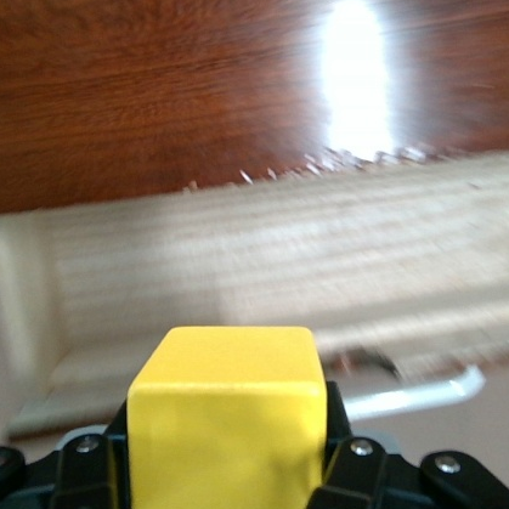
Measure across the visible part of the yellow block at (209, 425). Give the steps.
Real size ≈ 5.0 cm
Opposite edges: (128, 425), (324, 425)
Apparent size = 324 - 128 = 196 px
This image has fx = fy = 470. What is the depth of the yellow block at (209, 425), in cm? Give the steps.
Distance = focal length * real size / apparent size = 470 * 5.0 / 196 = 12.0 cm
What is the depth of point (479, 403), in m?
0.435
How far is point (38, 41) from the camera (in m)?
0.173
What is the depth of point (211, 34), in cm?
17.8
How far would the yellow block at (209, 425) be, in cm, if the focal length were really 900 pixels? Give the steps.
Distance = focal length * real size / apparent size = 900 * 5.0 / 196 = 23.0 cm
